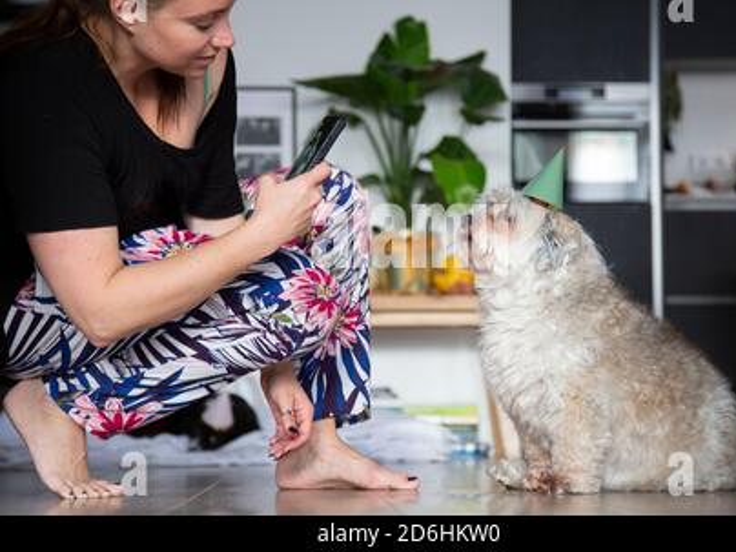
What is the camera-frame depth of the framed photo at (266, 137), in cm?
475.4
